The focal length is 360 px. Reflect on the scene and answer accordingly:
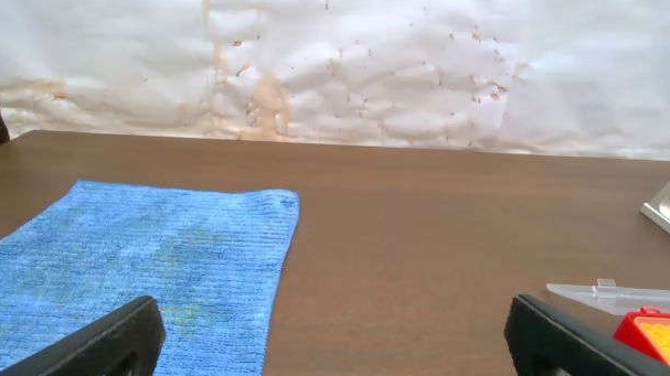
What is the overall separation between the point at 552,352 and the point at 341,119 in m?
0.56

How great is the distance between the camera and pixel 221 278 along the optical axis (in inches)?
13.23

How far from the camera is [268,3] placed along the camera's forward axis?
0.53 metres

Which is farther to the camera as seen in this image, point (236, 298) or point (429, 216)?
point (429, 216)

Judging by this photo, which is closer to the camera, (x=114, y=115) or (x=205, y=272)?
(x=205, y=272)

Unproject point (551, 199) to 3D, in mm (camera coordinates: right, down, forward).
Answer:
(299, 15, 501)

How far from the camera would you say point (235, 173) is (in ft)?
1.71

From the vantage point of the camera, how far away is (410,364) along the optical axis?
0.27 m

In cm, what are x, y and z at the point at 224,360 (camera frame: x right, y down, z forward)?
(-8.3, 12.9, 26.5)

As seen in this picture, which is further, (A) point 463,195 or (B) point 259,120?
(B) point 259,120

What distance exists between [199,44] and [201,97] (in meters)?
0.09

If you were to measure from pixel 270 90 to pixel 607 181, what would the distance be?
0.55 m

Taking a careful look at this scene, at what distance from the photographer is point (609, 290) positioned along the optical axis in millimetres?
346

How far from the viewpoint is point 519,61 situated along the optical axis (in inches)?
22.30

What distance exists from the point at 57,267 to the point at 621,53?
2.626ft

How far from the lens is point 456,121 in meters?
0.61

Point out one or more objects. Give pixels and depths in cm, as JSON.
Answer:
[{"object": "cloth", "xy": [135, 261], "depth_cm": 34.8}, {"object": "pale wall", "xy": [423, 63], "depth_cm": 57.0}, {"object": "tip box", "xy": [653, 329], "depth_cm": 24.6}]

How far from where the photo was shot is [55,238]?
0.37 meters
